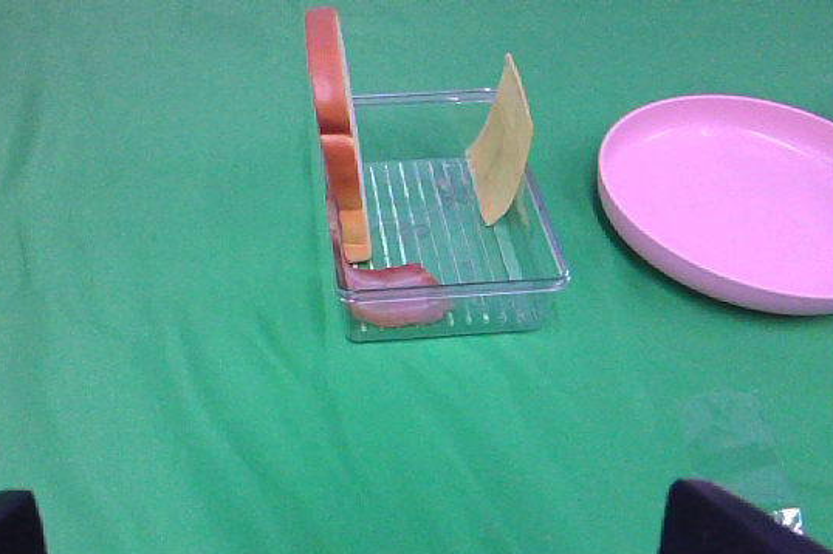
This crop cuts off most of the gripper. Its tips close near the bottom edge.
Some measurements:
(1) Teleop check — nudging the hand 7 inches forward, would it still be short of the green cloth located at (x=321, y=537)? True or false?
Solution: True.
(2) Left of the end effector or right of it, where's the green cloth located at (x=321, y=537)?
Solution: Left.
